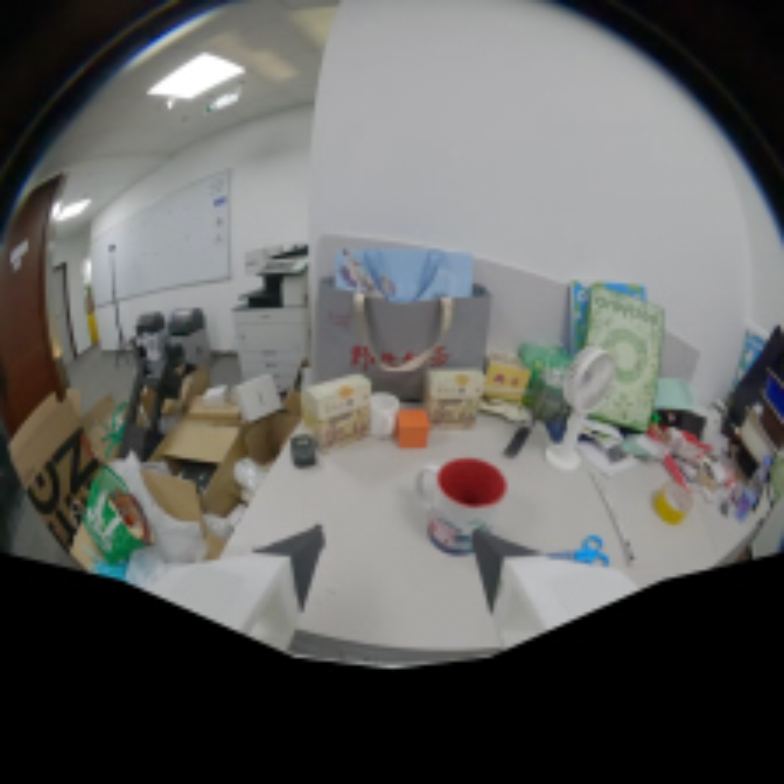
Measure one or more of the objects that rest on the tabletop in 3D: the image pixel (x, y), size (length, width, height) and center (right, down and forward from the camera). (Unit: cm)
red and white mug: [460, 498], [13.5, 9.1, 9.2], [7.0, 13.3, 35.7] cm

